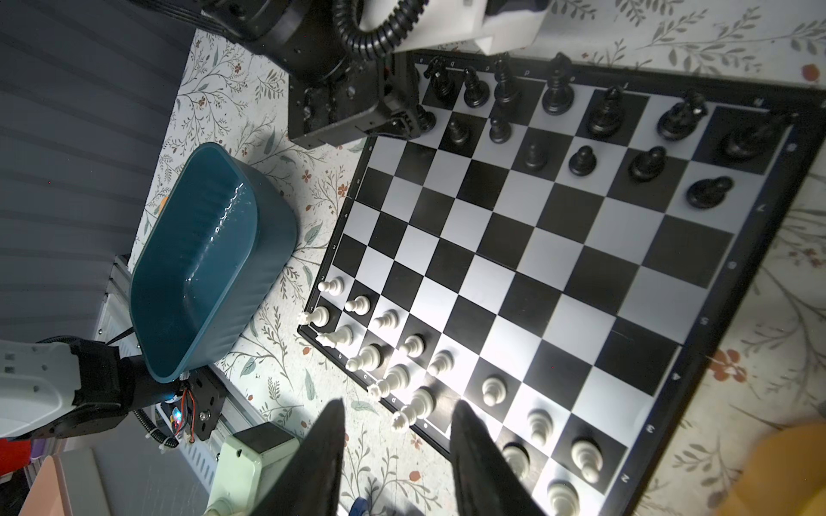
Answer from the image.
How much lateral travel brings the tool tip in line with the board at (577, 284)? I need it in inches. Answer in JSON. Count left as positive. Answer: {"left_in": -4.7}
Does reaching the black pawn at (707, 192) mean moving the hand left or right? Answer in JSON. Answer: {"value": "right"}
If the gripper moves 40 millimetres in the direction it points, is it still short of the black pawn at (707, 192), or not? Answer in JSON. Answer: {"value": true}
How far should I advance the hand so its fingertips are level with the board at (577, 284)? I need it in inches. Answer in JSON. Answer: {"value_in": 3.9}
